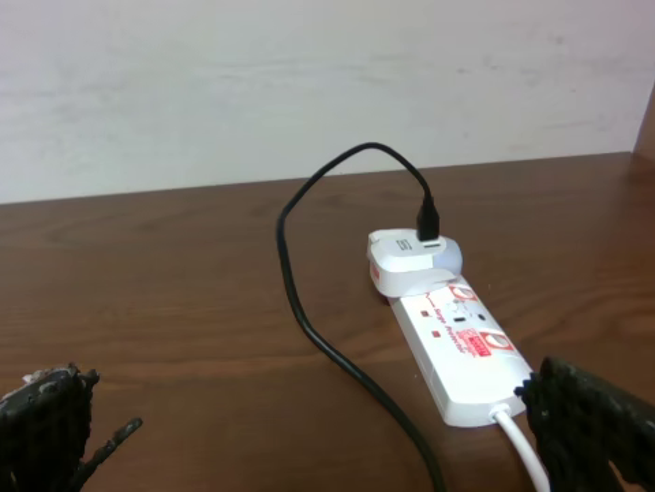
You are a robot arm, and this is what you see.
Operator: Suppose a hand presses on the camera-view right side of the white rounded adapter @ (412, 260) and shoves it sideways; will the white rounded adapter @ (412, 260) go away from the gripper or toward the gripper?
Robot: Toward the gripper.
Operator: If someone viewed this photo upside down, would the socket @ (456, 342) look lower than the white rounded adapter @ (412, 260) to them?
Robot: No.
